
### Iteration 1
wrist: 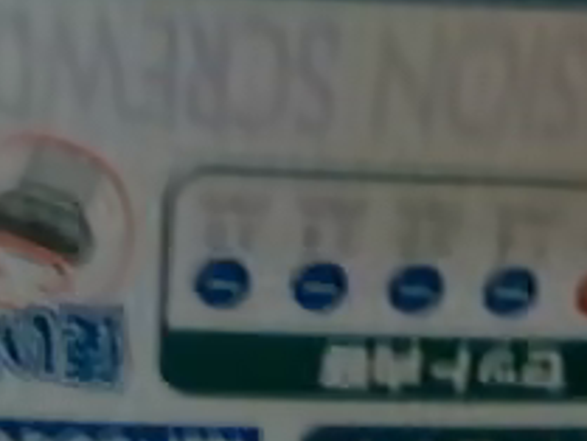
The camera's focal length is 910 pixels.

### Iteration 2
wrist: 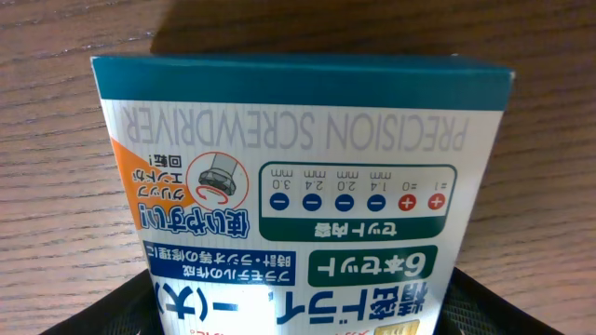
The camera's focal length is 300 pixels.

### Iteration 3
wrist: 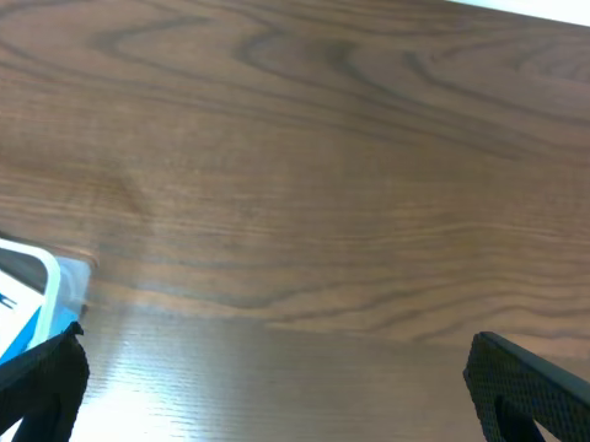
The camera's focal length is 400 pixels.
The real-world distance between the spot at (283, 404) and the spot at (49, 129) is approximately 33 cm.
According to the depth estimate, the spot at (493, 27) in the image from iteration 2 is 7 cm from the camera.
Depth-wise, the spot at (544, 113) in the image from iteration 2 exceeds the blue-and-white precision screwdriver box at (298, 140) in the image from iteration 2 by 2 cm.
